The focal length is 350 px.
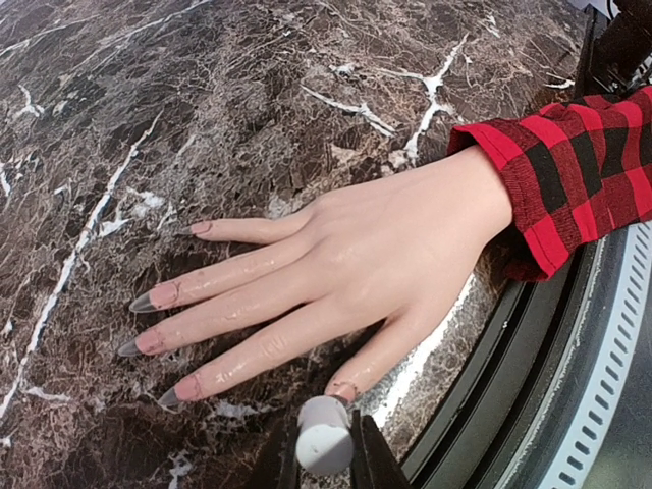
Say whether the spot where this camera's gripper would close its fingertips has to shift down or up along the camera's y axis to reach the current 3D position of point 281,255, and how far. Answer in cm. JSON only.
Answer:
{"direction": "up", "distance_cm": 5.0}

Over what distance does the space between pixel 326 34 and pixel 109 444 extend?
31.6 cm

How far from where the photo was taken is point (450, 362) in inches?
6.61

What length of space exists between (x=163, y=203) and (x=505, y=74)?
0.29 m

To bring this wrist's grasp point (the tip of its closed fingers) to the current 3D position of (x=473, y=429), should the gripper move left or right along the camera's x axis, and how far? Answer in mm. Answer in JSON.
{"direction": "right", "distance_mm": 80}

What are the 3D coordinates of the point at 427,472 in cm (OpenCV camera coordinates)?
(5.6, 11.5, 14.7)

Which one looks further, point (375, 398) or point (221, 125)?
point (221, 125)

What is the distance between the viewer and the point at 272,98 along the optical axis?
8.59 inches

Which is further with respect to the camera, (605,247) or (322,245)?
(605,247)

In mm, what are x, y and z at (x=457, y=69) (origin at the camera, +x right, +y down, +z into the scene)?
(115, -144, 246)

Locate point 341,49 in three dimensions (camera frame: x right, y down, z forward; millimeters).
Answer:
(19, -152, 242)

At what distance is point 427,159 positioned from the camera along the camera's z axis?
210mm

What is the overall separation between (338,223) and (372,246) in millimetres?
19

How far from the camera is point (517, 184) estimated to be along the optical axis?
0.16m

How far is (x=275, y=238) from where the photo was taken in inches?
6.68

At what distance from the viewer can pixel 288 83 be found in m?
0.22

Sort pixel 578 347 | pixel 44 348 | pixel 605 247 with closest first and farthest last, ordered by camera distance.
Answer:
pixel 44 348, pixel 578 347, pixel 605 247

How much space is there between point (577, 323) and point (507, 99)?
0.595 feet

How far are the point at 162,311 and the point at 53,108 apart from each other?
0.20 metres

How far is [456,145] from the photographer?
0.18 meters

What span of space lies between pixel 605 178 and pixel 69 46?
47.4 cm

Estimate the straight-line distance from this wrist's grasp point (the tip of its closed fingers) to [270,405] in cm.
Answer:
7.1

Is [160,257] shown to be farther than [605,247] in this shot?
No

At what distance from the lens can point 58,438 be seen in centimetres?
13.5

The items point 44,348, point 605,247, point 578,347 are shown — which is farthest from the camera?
point 605,247

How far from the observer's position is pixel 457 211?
0.16 meters

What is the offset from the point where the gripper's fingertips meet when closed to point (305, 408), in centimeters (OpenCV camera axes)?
(-0.6, -0.3, 1.0)
